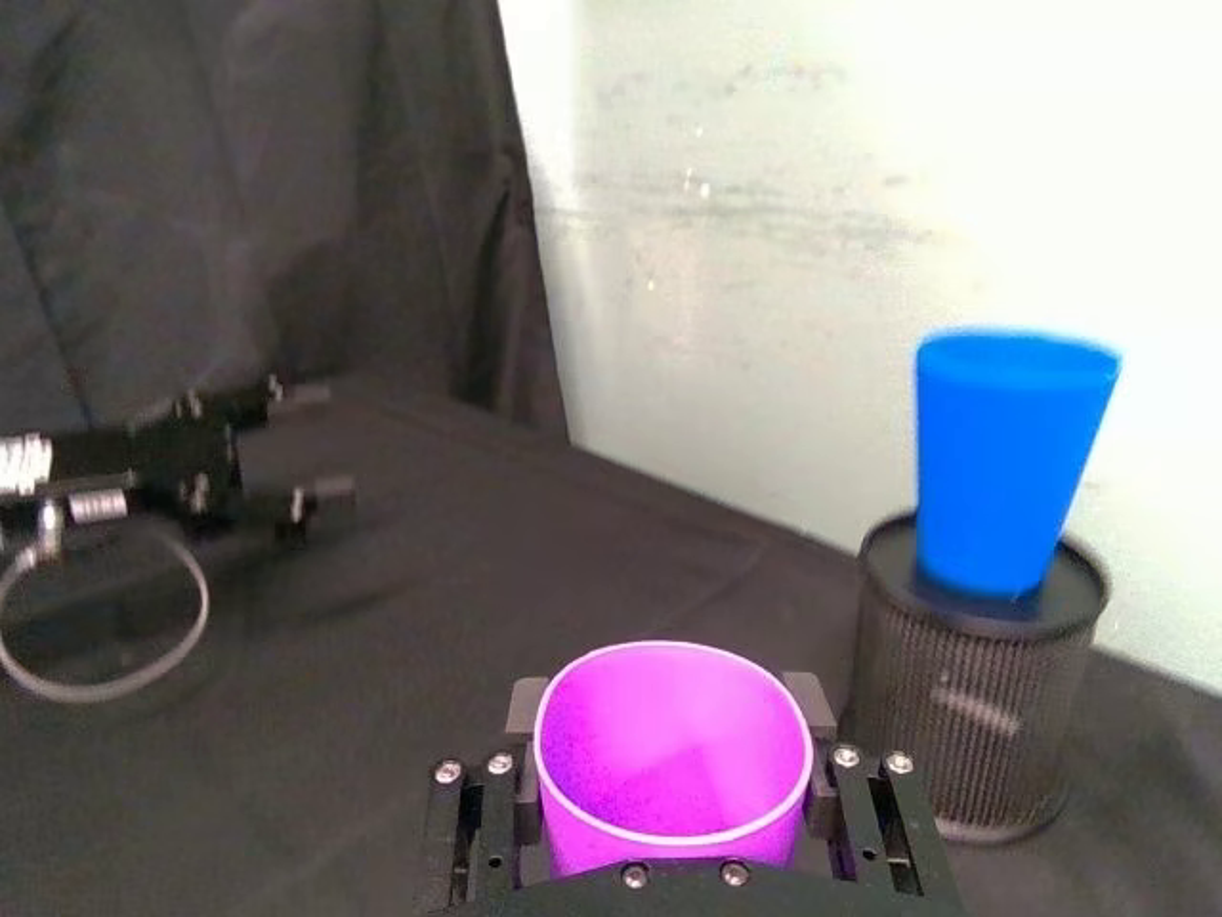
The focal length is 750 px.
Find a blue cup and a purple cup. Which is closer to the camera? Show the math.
Blue cup: pixel (1012, 402), depth ~ 22.7 cm
Purple cup: pixel (673, 746), depth ~ 16.6 cm
Comparison: 16.6 < 22.7
Closer: purple cup
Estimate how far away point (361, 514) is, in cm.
55.4
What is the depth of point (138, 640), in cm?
42.4
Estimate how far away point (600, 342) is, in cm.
102.5
